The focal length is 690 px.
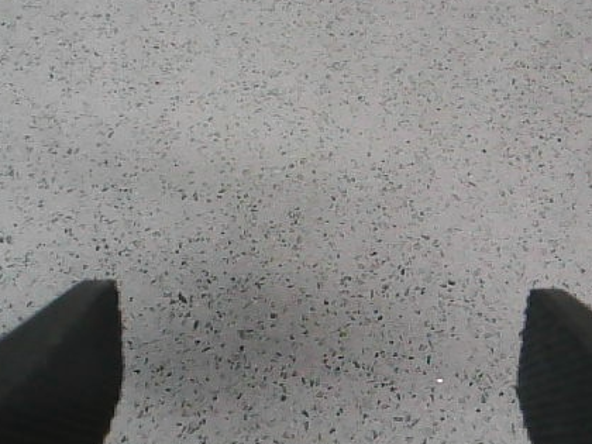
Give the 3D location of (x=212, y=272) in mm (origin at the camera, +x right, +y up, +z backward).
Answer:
(-37, -22, -309)

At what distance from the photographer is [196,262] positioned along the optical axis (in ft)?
1.019

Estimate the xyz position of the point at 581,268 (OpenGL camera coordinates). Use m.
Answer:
(0.130, -0.021, -0.315)

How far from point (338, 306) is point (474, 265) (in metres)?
0.065

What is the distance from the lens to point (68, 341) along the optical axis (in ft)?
0.317

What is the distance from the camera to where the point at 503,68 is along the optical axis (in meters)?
0.368

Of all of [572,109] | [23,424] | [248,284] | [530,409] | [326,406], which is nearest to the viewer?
[23,424]

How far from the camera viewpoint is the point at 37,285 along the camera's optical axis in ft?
0.999

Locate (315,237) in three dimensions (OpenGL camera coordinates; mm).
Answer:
(9, -7, -318)

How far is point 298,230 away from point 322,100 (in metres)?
0.076

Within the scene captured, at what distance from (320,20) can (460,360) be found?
0.198m

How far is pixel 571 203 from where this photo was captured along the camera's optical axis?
330mm

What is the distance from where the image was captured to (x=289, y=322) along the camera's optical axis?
299mm

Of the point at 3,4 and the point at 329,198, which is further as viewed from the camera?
the point at 3,4

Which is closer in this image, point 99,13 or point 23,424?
point 23,424

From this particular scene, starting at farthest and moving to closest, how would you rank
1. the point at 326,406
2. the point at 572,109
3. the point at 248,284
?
the point at 572,109 → the point at 248,284 → the point at 326,406

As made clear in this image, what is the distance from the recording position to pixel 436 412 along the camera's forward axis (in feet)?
0.932

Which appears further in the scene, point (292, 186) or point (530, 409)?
point (292, 186)

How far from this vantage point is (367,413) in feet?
0.929

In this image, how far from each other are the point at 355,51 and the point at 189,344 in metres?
0.178

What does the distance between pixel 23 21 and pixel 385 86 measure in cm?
19.6

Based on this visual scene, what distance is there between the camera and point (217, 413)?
0.926 ft
